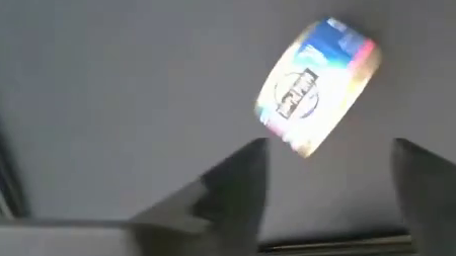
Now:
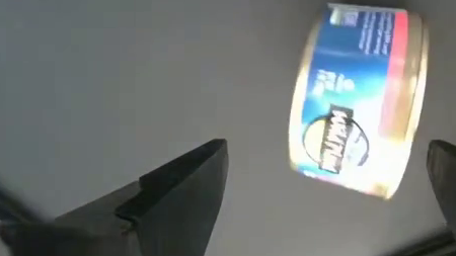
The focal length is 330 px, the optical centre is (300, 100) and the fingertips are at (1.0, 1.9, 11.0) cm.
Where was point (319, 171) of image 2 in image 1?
[274, 113]
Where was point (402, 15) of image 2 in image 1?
[371, 43]
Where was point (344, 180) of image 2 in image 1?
[286, 128]
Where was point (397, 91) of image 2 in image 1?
[347, 80]
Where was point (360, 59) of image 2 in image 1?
[335, 51]
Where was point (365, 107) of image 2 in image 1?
[327, 78]
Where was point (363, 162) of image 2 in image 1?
[307, 115]
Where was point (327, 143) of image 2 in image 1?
[292, 92]
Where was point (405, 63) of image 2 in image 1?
[359, 71]
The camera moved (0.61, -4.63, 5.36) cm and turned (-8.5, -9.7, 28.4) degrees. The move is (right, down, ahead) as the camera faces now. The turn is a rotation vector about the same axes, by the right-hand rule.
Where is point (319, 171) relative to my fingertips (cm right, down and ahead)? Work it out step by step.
Same point in image 1: (274, 113)
Lens distortion: small
Corrected for the turn = (274, 113) rotated by (8.5, 9.7, -28.4) degrees = (325, 63)
Shift in y = 63 - 171 = -108 px
Pixels from centre = 63 - 100 = -37 px
Depth = (focal length · move down - pixels from centre · move ahead) / shift = (330 · (-4.63) - (-37) · 5.36) / (-108) = (-1527.9 - (-198.32)) / (-108) = -1329.58 / (-108) = 12.3 cm
Right of the camera = (x - centre x) · depth / focal length = (319 - 300) · 12.3 / 330 = 0.7 cm
Down from the camera = (y - centre y) · depth / focal length = (171 - 100) · 12.3 / 330 = 2.6 cm
From the fingertips = (right, down, depth) - fingertips = (0.7, 2.6, 12.3) - (1.0, 1.9, 11.0) = (-0.3, 0.7, 1.3) cm
Would closing now pinch that exact spot? maybe
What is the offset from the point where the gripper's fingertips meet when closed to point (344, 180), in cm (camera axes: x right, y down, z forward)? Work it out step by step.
Same point in image 1: (286, 128)
Lens distortion: small
Corrected for the turn = (286, 128) rotated by (8.5, 9.7, -28.4) degrees = (343, 70)
Shift in y = 70 - 180 = -110 px
Pixels from centre = 70 - 100 = -30 px
Depth = (focal length · move down - pixels from centre · move ahead) / shift = (330 · (-4.63) - (-30) · 5.36) / (-110) = (-1527.9 - (-160.8)) / (-110) = -1367.1 / (-110) = 12.4 cm
Right of the camera = (x - centre x) · depth / focal length = (344 - 300) · 12.4 / 330 = 1.7 cm
Down from the camera = (y - centre y) · depth / focal length = (180 - 100) · 12.4 / 330 = 3.0 cm
From the fingertips = (right, down, depth) - fingertips = (1.7, 3.0, 12.4) - (1.0, 1.9, 11.0) = (0.7, 1.1, 1.4) cm
Would closing now pinch that exact spot? maybe
